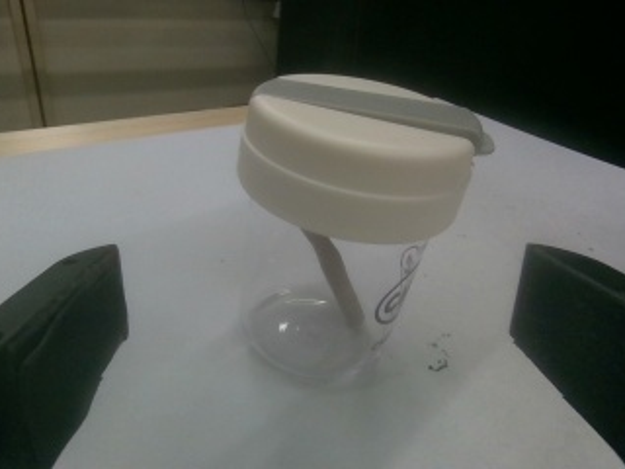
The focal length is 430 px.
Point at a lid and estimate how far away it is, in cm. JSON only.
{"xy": [356, 151], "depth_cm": 11.8}
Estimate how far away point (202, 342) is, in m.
0.201
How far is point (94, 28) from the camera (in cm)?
131.7
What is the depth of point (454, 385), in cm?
19.8
